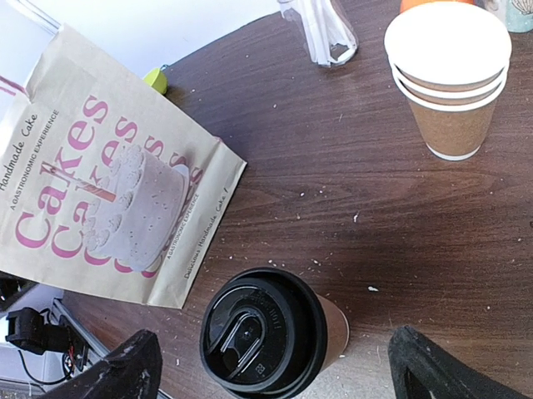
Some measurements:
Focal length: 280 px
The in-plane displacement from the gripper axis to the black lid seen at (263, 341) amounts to 0.005m left and 0.043m down.
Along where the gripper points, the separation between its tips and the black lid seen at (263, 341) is 0.036m.
